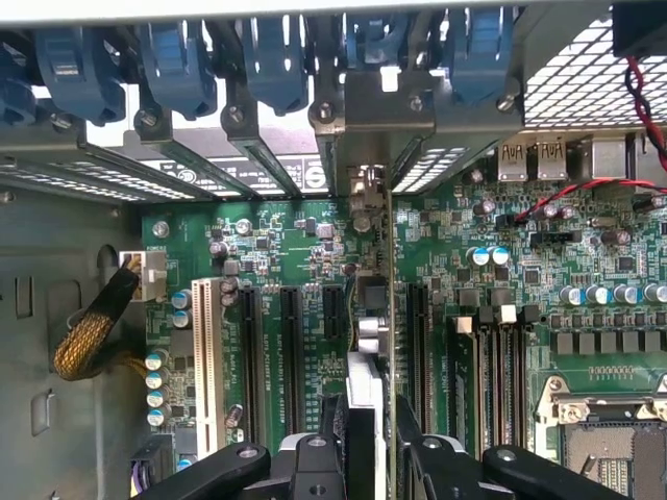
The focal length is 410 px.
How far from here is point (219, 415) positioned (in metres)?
0.197

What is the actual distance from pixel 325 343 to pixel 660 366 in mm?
166

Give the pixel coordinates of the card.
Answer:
[367, 345]

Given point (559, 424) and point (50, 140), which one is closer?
point (50, 140)

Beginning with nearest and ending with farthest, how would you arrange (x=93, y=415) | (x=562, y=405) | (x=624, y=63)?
1. (x=624, y=63)
2. (x=93, y=415)
3. (x=562, y=405)

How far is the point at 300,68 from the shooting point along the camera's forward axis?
0.266 feet

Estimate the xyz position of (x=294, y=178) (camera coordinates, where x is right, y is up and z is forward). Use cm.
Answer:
(-1.9, 3.8, 20.6)

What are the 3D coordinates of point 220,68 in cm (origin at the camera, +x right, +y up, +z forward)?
(-2.5, 4.1, 8.9)

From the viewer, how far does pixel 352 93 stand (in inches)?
3.63

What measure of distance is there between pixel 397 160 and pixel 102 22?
9.0 cm

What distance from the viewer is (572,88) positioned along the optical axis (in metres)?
0.122

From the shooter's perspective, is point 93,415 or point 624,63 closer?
point 624,63

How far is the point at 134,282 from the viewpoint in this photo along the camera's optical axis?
16.2cm

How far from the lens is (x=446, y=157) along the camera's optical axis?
11.9 cm

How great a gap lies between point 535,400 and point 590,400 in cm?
2.5

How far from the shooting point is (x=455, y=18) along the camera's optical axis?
0.256 ft

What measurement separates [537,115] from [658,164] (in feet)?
0.216

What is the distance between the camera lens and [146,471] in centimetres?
18.1

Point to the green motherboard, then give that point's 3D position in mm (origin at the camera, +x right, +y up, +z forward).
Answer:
(282, 251), at (-25, 2, 205)
